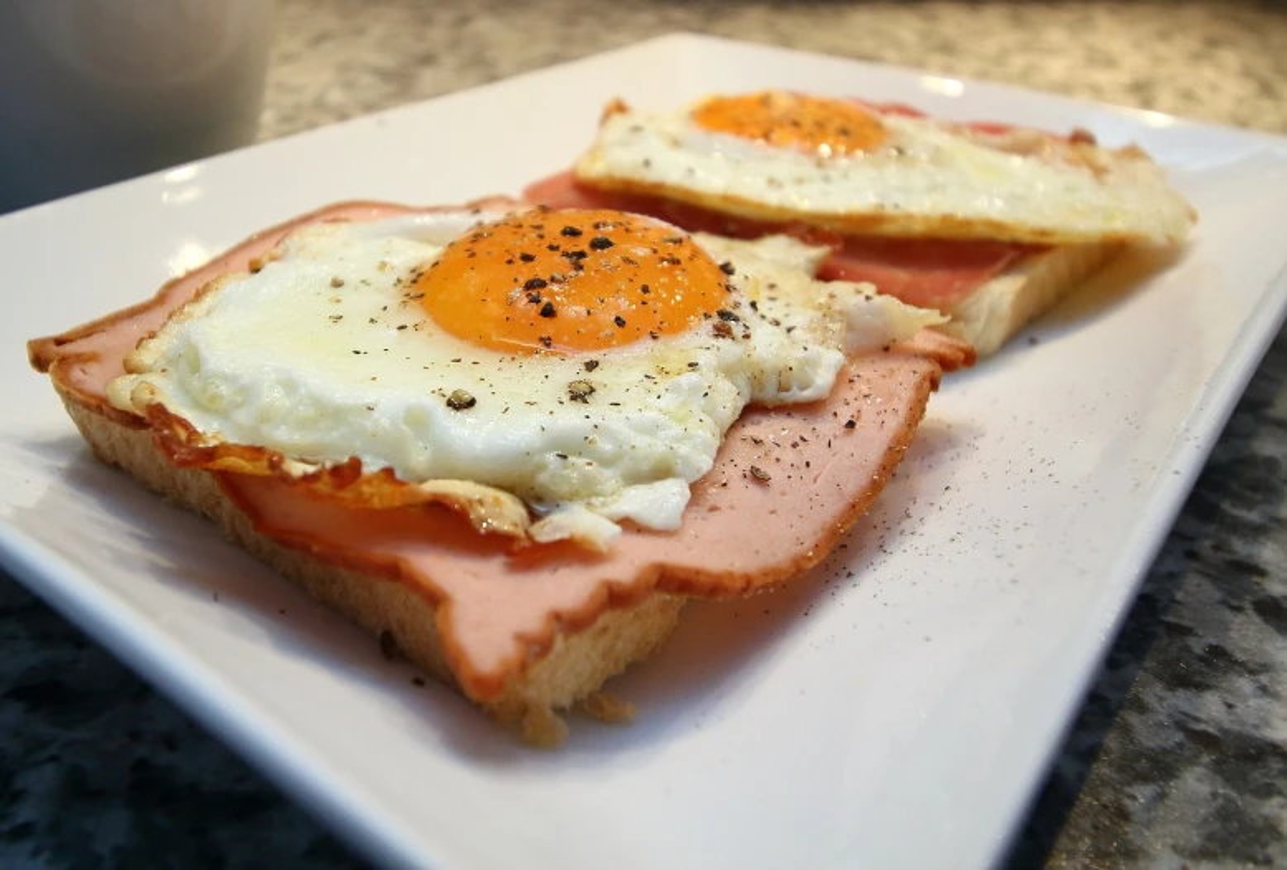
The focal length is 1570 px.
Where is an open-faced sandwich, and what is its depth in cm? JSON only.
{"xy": [511, 425], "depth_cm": 20.5}
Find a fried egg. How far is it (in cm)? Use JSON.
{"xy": [511, 356], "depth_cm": 22.4}
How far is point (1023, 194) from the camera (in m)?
0.301
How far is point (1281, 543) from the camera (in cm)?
23.7
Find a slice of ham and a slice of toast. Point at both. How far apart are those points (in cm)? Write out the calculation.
Slice of ham: pixel (571, 584), depth ≈ 19.0 cm
Slice of toast: pixel (604, 581), depth ≈ 19.0 cm
Offset in the image plane ≈ 0.4 cm
Depth offset = 19.0 - 19.0 = 0.0 cm
Total distance = sqrt(offset in the image plane^2 + depth offset^2) = sqrt(0.4^2 + 0.0^2) = 0.4 cm
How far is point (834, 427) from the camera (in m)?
0.230
